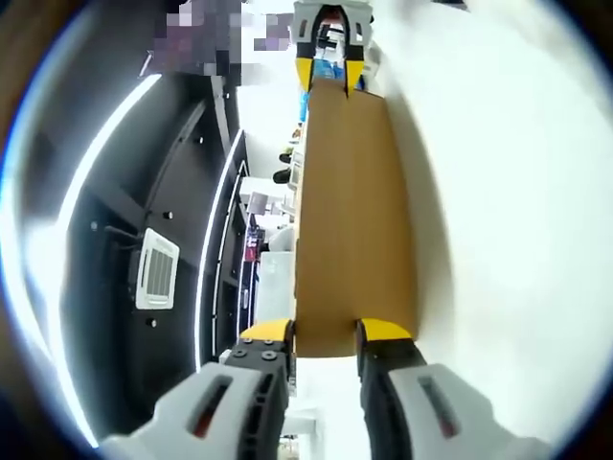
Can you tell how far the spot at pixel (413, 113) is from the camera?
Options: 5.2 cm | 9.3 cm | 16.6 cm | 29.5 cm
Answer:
16.6 cm
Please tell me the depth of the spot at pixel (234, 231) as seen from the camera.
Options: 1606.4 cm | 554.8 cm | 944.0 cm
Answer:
554.8 cm
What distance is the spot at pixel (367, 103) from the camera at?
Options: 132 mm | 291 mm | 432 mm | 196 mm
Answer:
196 mm
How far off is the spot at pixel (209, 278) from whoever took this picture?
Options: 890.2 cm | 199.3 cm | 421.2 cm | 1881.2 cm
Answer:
421.2 cm
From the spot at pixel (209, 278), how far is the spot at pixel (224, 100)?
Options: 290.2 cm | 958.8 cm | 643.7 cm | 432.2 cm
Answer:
432.2 cm
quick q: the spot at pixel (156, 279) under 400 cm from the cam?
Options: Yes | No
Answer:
Yes
